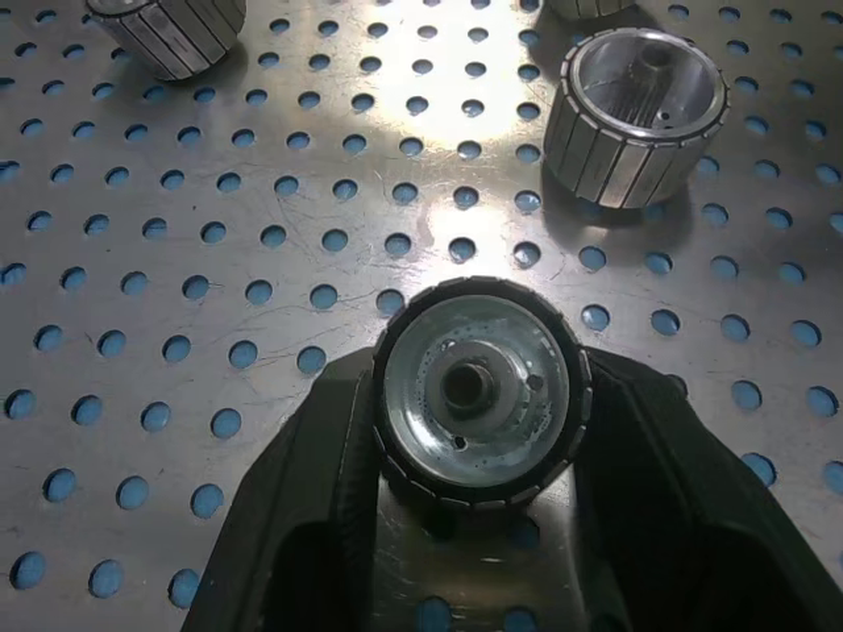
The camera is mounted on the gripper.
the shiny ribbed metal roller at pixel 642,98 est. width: 0.033 meters
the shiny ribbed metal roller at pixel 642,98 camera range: 0.119 meters
